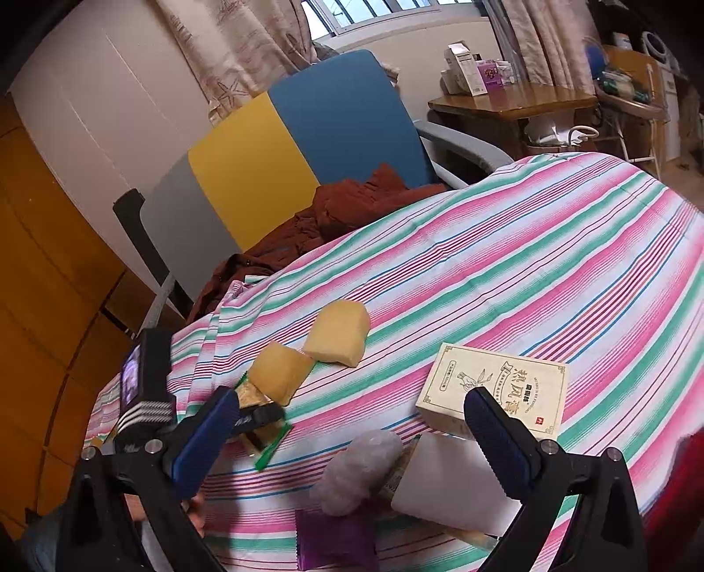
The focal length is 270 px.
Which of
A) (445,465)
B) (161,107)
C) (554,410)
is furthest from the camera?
(161,107)

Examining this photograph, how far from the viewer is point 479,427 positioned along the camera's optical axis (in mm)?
91

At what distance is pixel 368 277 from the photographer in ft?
1.15

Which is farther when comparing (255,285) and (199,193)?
(199,193)

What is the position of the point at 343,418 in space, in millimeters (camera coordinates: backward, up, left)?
(-242, -111, 9)

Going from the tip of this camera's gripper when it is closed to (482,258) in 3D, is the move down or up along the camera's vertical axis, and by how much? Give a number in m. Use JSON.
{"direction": "up", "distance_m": 0.087}

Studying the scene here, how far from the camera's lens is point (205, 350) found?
0.40 m

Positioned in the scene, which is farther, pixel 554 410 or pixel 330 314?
pixel 330 314

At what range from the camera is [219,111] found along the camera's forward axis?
758 mm

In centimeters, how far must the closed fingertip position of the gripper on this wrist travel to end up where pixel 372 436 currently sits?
8.9

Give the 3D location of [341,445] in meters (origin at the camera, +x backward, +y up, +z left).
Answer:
(-0.224, -0.131, 0.011)

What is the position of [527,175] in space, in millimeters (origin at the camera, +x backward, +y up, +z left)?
(-346, 207, -288)

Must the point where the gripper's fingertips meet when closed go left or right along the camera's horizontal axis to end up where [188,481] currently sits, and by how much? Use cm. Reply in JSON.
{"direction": "left", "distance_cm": 5.0}

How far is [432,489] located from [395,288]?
22.5 cm

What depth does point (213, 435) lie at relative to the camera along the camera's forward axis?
0.08 m

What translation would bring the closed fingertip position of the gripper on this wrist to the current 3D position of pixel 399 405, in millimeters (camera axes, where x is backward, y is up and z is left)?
(-98, -56, -40)

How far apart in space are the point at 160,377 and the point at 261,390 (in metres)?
0.12

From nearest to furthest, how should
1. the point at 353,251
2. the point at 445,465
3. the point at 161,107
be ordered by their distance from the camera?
1. the point at 445,465
2. the point at 353,251
3. the point at 161,107

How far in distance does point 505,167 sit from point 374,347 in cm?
39.0

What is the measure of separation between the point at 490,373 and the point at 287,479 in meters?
0.21

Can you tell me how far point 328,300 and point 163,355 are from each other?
0.22m

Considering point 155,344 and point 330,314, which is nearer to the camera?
point 155,344

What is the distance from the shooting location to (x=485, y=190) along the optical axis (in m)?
0.36

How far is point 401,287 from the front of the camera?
31.7cm

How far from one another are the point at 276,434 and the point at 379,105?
37.75 inches

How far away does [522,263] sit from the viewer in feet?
0.85

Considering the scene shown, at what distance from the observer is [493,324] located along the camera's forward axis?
0.769ft
